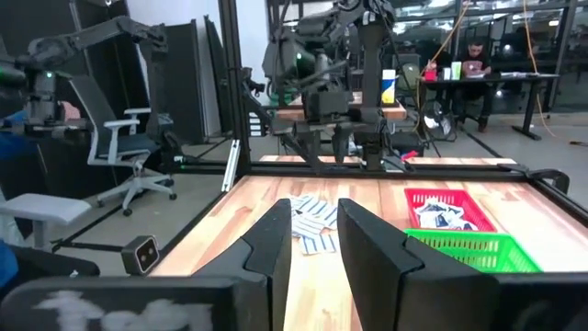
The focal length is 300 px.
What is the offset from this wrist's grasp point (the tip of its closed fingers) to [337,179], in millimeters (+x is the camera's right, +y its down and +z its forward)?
(110, 23, 692)

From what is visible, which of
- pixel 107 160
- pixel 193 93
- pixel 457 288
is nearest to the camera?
pixel 457 288

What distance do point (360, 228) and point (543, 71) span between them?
5.18 meters

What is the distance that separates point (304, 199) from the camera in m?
0.69

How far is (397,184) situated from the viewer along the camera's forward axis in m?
0.75

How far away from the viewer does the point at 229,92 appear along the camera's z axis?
0.80 m

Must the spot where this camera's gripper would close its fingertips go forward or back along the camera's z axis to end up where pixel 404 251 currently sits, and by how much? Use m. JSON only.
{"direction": "back", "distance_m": 0.042}

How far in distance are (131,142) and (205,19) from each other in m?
1.94

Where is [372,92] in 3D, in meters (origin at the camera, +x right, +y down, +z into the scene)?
(0.188, -0.168, 0.703)

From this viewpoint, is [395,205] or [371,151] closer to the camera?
[395,205]

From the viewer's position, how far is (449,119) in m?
3.84

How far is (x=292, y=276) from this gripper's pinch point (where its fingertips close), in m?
0.37

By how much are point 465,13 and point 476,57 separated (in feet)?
1.89

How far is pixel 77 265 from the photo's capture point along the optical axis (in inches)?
35.71

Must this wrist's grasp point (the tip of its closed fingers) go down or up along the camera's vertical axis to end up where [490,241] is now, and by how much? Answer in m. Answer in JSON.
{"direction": "down", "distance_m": 0.093}

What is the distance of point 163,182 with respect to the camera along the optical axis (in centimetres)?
292.5

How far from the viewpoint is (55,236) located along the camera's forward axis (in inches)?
87.36

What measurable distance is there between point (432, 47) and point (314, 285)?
4317 millimetres

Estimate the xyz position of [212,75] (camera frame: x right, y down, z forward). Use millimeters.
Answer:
(-1049, -1164, 3954)

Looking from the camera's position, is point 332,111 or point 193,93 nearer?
point 332,111

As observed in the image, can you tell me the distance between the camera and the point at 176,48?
3.53 m

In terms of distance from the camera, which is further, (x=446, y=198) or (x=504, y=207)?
(x=504, y=207)

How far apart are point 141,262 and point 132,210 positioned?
241.0cm

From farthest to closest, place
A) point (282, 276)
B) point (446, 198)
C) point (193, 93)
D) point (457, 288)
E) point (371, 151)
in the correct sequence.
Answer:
1. point (193, 93)
2. point (371, 151)
3. point (446, 198)
4. point (282, 276)
5. point (457, 288)

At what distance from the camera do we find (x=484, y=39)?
3.85 meters

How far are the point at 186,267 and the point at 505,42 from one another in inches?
188.34

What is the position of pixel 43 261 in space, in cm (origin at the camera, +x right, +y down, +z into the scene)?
(-73.3, 28.8, 87.7)
